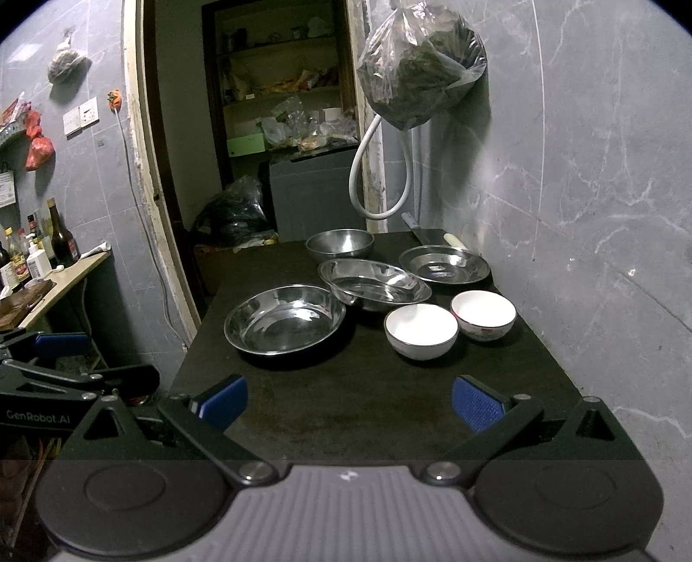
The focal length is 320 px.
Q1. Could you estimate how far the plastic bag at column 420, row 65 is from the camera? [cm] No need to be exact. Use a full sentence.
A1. The z-distance from the camera to the plastic bag at column 420, row 65 is 39 cm.

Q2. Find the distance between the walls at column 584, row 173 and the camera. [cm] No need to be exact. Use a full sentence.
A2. In this image, the depth of the walls at column 584, row 173 is roughly 25 cm.

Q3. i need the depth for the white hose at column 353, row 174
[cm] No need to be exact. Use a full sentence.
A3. From where the picture was taken, the white hose at column 353, row 174 is about 79 cm away.

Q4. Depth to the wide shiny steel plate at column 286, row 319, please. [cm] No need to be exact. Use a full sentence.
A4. The z-distance from the camera to the wide shiny steel plate at column 286, row 319 is 46 cm.

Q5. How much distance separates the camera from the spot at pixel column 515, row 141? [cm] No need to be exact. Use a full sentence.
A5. The spot at pixel column 515, row 141 sits 36 cm from the camera.

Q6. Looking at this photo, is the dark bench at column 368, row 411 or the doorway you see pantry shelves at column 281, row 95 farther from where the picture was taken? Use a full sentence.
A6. Of the dark bench at column 368, row 411 and the doorway you see pantry shelves at column 281, row 95, the one sitting further away is the doorway you see pantry shelves.

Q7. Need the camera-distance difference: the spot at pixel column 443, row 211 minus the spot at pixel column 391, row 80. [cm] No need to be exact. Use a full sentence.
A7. The spot at pixel column 443, row 211 sits deeper in the scene than the spot at pixel column 391, row 80, by 28 cm.

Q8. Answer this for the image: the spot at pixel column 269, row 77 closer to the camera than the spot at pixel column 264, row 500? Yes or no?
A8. No.

